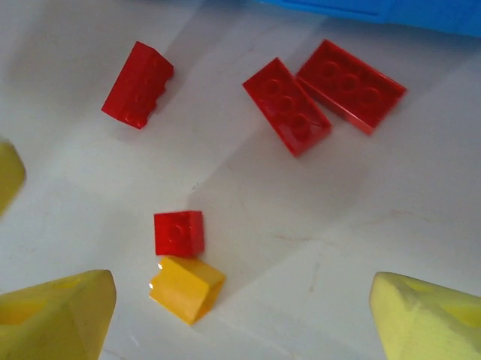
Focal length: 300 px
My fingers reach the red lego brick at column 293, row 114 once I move 3 centimeters right, 2 centimeters up and 13 centimeters forward.
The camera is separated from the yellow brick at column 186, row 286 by 20 centimeters.
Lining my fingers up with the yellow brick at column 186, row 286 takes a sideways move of 4 centimeters left.
